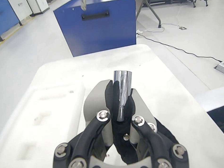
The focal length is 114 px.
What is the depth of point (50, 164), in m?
0.229
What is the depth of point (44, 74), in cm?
53.6
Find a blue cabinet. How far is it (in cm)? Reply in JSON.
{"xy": [99, 23], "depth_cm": 58.5}
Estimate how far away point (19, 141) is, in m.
0.276
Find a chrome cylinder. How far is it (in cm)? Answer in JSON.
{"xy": [123, 84], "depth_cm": 11.2}
